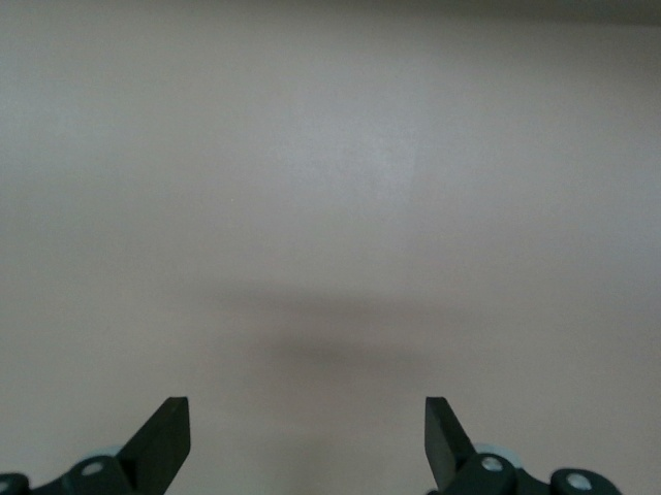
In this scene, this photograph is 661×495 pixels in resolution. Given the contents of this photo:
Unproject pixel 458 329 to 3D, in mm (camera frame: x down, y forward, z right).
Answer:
(119, 611, 190)

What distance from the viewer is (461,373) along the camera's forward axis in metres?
0.62

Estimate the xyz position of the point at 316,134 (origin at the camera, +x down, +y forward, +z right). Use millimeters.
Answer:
(-174, 592, -25)

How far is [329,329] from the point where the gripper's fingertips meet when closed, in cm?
46.4

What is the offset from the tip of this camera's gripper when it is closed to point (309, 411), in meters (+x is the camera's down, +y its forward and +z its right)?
(0.195, 0.476, -0.029)

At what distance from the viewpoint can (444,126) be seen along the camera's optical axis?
57.9 centimetres

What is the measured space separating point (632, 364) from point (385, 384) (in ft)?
1.23

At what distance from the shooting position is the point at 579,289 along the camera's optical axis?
593 mm

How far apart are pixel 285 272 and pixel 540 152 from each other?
41.6cm

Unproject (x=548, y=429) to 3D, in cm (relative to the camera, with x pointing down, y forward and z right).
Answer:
(27.7, 61.8, 33.5)

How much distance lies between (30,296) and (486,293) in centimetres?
73.0

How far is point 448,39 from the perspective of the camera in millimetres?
566

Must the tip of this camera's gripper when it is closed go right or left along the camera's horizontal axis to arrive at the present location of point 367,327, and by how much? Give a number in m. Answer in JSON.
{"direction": "right", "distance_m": 0.062}

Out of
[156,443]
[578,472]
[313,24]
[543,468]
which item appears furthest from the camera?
[543,468]

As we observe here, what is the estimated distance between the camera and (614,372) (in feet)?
1.98

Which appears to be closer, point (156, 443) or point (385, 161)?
point (156, 443)

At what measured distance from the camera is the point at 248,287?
62.5 centimetres

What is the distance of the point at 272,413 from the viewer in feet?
2.12

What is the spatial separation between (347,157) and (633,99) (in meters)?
0.41

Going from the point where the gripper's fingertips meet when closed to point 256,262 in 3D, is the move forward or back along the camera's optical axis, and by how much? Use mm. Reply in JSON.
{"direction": "forward", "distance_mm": 456}

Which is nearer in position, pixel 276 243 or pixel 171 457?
pixel 171 457

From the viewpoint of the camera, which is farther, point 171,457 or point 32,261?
point 32,261

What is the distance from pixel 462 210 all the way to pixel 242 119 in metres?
0.35

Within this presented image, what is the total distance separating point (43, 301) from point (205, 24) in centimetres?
50.9

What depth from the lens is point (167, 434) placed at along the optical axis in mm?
131

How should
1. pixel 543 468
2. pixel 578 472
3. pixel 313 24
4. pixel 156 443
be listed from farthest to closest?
1. pixel 543 468
2. pixel 313 24
3. pixel 156 443
4. pixel 578 472

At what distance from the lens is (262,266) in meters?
0.62
